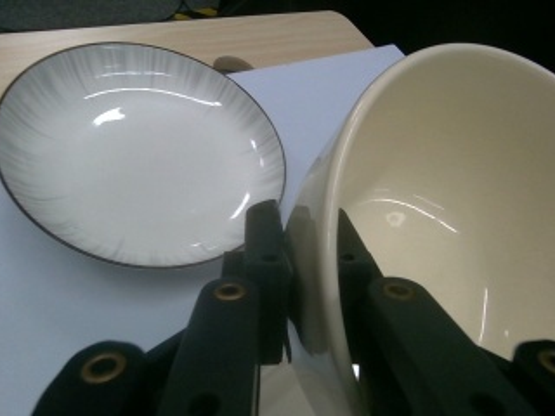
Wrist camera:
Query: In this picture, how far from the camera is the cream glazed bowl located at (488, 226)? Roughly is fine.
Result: ~13 centimeters
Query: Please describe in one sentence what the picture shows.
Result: A black gripper holds the side of a cream-coloured bowl, beside a white dish with a dark rim on a pale sheet over a light wooden table.
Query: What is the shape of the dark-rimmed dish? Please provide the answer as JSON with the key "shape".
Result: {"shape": "round"}
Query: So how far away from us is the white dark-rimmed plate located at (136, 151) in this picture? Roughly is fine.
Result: ~26 centimeters
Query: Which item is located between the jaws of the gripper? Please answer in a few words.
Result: The wall of the cream bowl
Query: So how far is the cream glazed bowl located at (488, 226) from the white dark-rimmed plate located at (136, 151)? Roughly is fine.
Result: ~22 centimeters
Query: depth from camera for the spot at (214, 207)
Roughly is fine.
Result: ~26 centimeters
